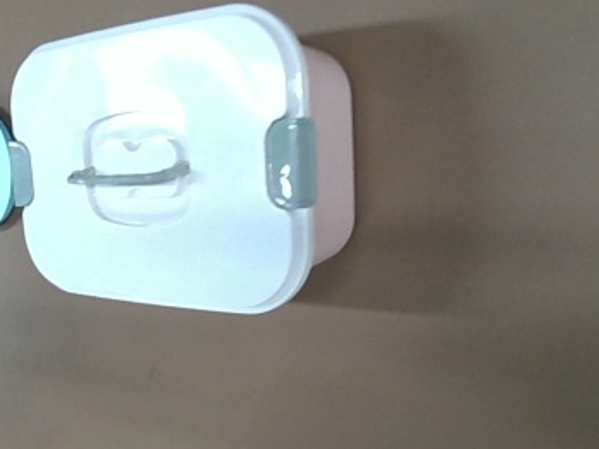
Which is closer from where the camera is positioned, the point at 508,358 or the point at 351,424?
the point at 508,358

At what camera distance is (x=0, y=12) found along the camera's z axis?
867 mm

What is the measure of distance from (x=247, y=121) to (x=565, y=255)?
0.277m

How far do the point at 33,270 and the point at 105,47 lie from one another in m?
0.447

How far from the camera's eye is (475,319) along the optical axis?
59.8 centimetres

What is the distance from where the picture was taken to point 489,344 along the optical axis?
0.595m

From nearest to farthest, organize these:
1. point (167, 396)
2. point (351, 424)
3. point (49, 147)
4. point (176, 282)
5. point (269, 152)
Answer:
point (269, 152), point (176, 282), point (49, 147), point (351, 424), point (167, 396)

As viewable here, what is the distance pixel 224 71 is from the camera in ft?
1.690

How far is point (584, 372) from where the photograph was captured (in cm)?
55.9

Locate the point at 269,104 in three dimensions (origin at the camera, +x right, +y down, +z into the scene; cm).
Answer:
(-2.3, -8.8, 49.9)

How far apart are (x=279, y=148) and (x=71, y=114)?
0.745 feet

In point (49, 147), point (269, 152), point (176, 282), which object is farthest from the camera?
point (49, 147)

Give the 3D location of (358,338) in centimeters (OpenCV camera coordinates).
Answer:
(5.8, 11.2, 65.8)

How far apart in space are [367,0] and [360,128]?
4.34 inches

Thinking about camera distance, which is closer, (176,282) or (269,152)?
(269,152)

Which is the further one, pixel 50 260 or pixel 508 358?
pixel 50 260

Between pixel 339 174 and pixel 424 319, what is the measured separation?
0.513ft

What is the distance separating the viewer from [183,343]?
777 millimetres

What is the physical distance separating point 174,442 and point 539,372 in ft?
1.478

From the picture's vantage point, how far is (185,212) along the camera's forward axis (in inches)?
21.80

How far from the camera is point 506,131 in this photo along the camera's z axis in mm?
568

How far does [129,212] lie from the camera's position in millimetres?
587

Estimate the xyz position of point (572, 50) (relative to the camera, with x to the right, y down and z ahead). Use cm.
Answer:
(20.5, -13.0, 53.7)
